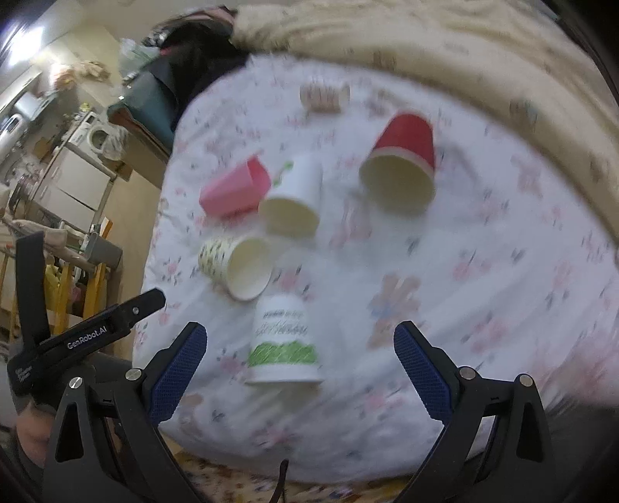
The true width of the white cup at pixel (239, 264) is 86 millimetres.
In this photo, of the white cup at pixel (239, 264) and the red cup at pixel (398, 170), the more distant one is the white cup.
